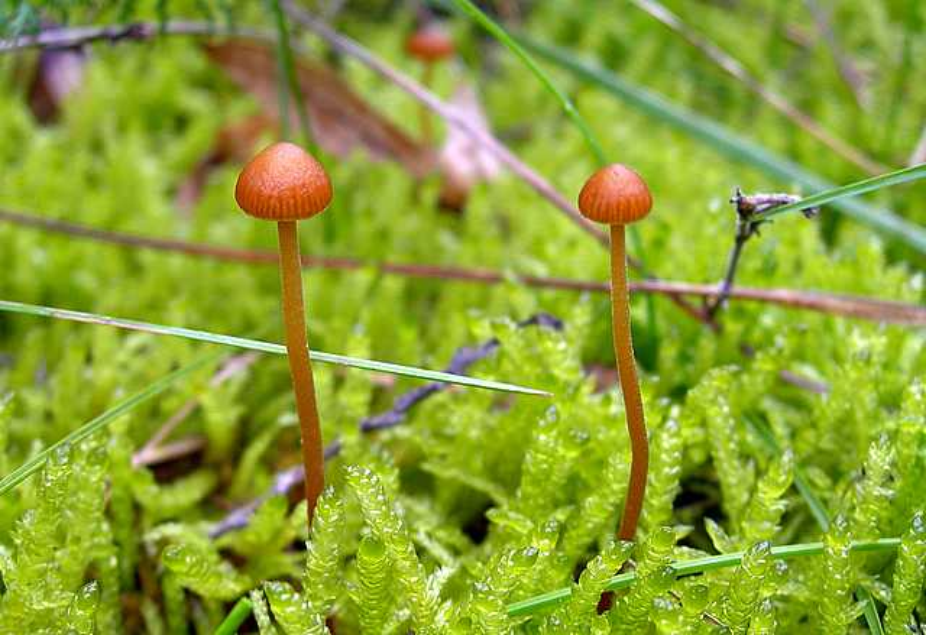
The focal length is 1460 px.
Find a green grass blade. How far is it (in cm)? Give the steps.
Location: (693, 570)
Edge pixels: (508, 605), (899, 538)
Size in pixels = sqrt((899 - 508)^2 + (605 - 538)^2) = 397 px
Actual size: about 3.9 cm
Distance from the camera = focal length * actual size / size in pixels = 1460 * 3.9 / 397 = 14.3 cm
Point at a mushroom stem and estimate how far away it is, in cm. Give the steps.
Location: (628, 384)
Edge pixels: (617, 224), (634, 534)
Size in pixels = sqrt((634 - 617)^2 + (534 - 224)^2) = 310 px
Actual size: about 3.1 cm
Distance from the camera = focal length * actual size / size in pixels = 1460 * 3.1 / 310 = 14.6 cm
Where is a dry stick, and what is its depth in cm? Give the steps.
Location: (745, 233)
Edge pixels: (706, 313), (769, 194)
Size in pixels = sqrt((769 - 706)^2 + (313 - 194)^2) = 135 px
Actual size: about 1.5 cm
Distance from the camera = focal length * actual size / size in pixels = 1460 * 1.5 / 135 = 16.2 cm
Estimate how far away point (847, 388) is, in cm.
17.5
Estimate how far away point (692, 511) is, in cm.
17.7
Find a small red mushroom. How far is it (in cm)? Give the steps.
Location: (287, 204)
Edge pixels: (278, 143), (310, 525)
Size in pixels = sqrt((310 - 278)^2 + (525 - 143)^2) = 383 px
Actual size: about 3.6 cm
Distance from the camera = focal length * actual size / size in pixels = 1460 * 3.6 / 383 = 13.7 cm
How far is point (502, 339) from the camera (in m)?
0.179
